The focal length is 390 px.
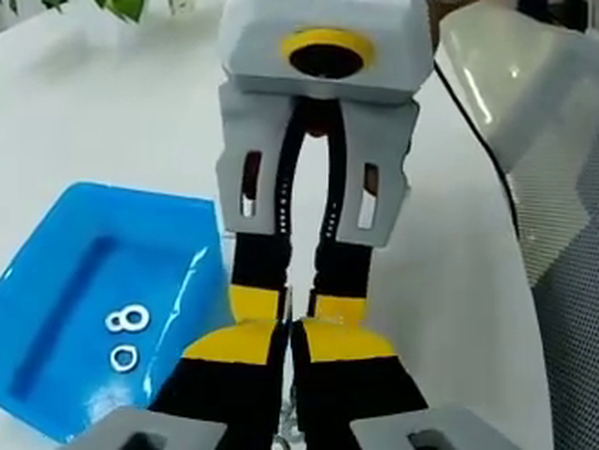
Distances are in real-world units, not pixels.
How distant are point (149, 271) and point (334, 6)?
0.224 meters

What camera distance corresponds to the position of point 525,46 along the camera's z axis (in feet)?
9.949

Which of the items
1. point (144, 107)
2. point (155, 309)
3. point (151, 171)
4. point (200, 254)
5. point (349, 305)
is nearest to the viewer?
point (349, 305)

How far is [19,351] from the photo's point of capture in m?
0.189

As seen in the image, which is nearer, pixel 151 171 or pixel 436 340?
pixel 436 340

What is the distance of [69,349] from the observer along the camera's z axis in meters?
0.206

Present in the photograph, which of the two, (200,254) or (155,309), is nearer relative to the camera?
(155,309)

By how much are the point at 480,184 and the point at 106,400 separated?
34.7 centimetres

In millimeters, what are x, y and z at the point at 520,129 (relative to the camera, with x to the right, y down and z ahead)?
(240, -91, 356)

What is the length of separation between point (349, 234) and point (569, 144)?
0.949 ft

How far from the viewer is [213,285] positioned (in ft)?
0.797

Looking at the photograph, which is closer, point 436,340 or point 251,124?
point 251,124

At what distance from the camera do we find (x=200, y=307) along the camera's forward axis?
0.223m

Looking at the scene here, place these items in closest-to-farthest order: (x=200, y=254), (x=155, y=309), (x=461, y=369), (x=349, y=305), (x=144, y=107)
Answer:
(x=349, y=305) → (x=461, y=369) → (x=155, y=309) → (x=200, y=254) → (x=144, y=107)

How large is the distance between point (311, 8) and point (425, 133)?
34.0cm

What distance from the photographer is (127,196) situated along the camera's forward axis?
24.3 cm

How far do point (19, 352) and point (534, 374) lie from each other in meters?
0.324

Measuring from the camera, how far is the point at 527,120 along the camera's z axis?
347 millimetres

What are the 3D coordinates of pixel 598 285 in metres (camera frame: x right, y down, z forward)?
(0.223, 0.060, 0.224)

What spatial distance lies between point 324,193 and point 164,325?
171mm

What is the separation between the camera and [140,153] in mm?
361

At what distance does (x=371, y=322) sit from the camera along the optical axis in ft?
0.786

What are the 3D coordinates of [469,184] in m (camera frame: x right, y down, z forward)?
(0.160, -0.033, 0.336)
